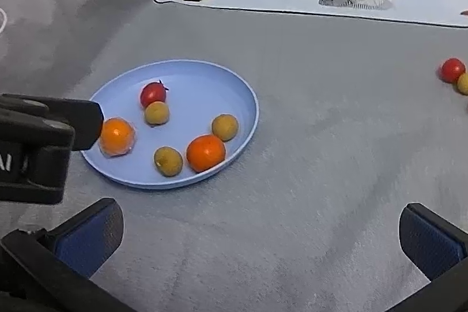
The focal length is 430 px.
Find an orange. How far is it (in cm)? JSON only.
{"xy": [206, 152], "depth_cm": 40.0}
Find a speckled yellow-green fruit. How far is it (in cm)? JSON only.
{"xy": [465, 84], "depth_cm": 48.0}
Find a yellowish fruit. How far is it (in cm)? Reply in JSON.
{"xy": [225, 126], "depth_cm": 43.4}
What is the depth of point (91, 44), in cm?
54.8
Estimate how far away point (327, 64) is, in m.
0.550
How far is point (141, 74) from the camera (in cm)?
51.1
